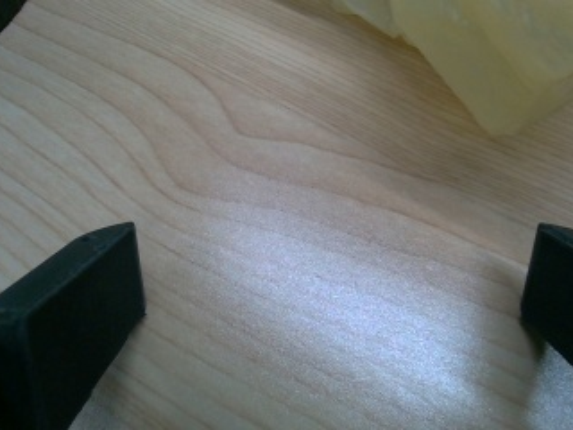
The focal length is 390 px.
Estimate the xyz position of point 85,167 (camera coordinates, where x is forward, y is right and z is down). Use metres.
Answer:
(0.118, -0.061, -0.014)

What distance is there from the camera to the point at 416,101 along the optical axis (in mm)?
127

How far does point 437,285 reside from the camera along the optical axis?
0.329 feet

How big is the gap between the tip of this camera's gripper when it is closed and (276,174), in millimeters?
24

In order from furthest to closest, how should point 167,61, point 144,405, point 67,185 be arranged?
1. point 167,61
2. point 67,185
3. point 144,405

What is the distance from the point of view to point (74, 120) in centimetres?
12.6

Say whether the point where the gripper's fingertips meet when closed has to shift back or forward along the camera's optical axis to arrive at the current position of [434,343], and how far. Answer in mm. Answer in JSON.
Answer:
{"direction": "back", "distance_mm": 18}

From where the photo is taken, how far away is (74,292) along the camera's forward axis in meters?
0.065

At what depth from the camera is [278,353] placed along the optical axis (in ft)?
0.308

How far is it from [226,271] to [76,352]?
1.70 inches

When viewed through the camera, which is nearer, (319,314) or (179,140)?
(319,314)

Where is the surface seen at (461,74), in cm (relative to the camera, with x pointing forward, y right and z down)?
(11.3, 5.2, -4.2)

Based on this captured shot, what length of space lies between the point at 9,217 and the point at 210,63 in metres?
0.078

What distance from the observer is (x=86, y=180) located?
0.117 metres

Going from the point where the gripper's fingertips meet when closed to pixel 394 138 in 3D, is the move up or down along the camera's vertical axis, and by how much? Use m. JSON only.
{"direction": "up", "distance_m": 0.030}

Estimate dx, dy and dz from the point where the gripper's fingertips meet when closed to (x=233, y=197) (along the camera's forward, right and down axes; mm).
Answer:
(1, -27, -11)

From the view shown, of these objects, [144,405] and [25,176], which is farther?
[25,176]

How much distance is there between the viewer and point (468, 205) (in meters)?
0.110

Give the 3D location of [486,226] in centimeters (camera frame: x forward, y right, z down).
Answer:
(10.7, 5.6, 0.3)

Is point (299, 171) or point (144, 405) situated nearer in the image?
point (144, 405)

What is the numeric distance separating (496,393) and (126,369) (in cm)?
8.7

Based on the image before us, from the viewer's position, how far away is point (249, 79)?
0.434ft

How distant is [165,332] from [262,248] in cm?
3.2

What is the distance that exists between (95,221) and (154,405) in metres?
0.052

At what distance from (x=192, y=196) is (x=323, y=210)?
0.124ft

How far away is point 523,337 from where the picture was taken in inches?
3.71

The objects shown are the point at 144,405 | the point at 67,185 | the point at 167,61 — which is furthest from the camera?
the point at 167,61
